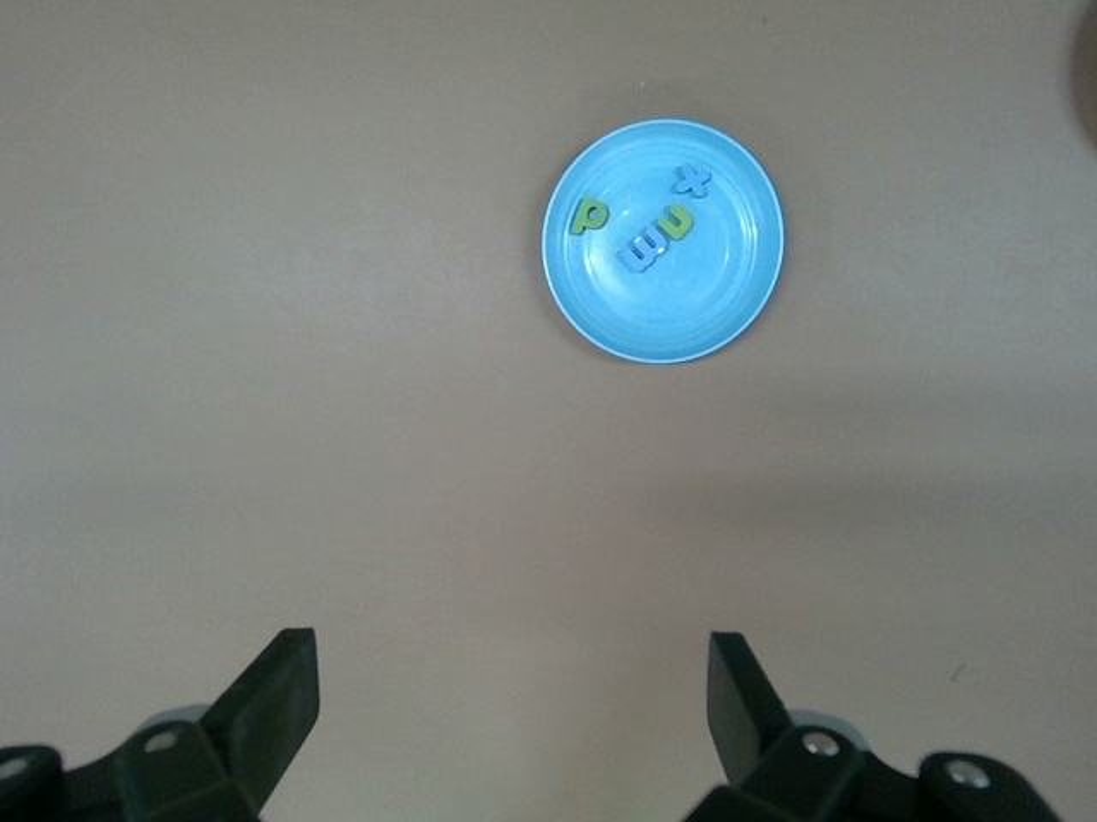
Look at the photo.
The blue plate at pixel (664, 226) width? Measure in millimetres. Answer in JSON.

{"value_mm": 199}

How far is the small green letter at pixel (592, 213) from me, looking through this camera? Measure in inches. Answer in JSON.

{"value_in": 22.5}

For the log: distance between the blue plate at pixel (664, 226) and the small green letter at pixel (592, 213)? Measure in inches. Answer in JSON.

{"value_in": 2.5}

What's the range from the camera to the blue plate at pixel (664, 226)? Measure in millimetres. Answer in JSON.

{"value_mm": 569}

